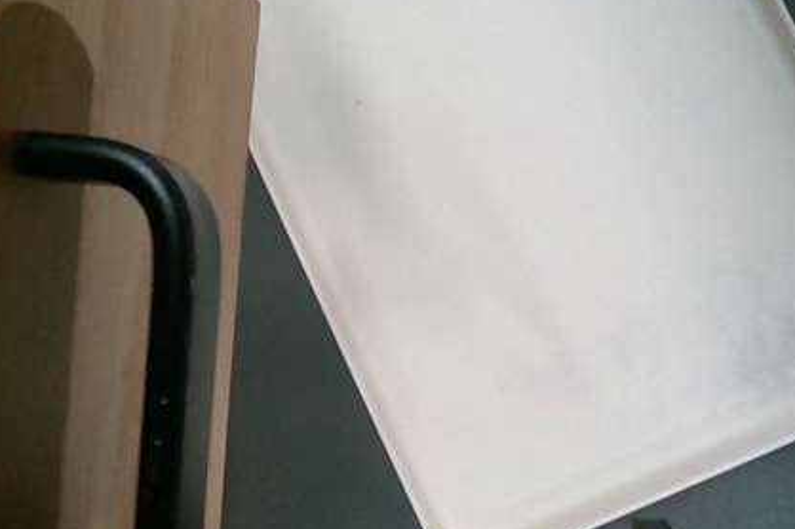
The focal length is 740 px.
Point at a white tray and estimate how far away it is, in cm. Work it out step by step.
Location: (598, 240)
Edge pixels: (299, 251), (791, 27)
Apparent size = √((791 − 299)² + (251 − 27)²) = 541 px
Actual size ≈ 26.8 cm
Distance from the camera = focal length × actual size / apparent size = 740 × 26.8 / 541 = 36.7 cm
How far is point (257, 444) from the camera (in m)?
0.387
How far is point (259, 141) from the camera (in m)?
0.385
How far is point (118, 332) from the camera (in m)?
0.162
